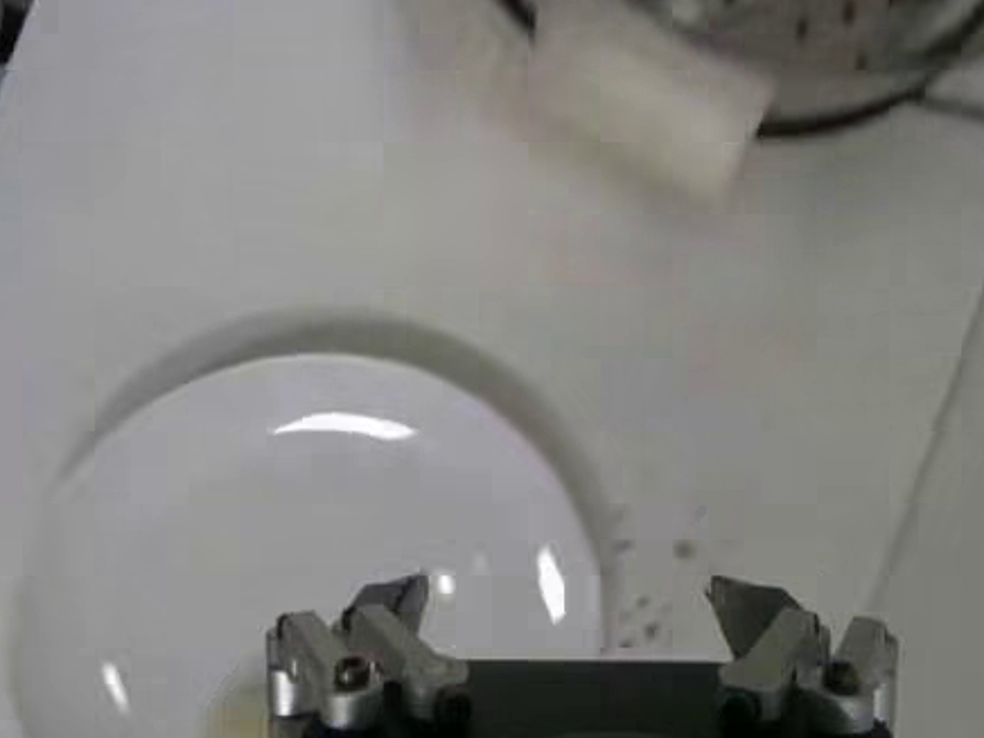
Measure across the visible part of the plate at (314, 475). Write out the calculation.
Actual size ≈ 30.6 cm
Opposite edges: (21, 719), (531, 442)
Size in the image = √((531 - 21)² + (719 - 442)²) = 580 px
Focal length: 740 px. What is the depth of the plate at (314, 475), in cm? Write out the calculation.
Distance from the camera = focal length · actual size / size in the image = 740 · 30.6 / 580 = 39.0 cm
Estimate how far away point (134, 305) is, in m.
0.398
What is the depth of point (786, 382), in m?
0.488
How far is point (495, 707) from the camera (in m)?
0.151
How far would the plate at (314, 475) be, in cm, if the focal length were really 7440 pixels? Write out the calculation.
Distance from the camera = focal length · actual size / size in the image = 7440 · 30.6 / 580 = 392.5 cm
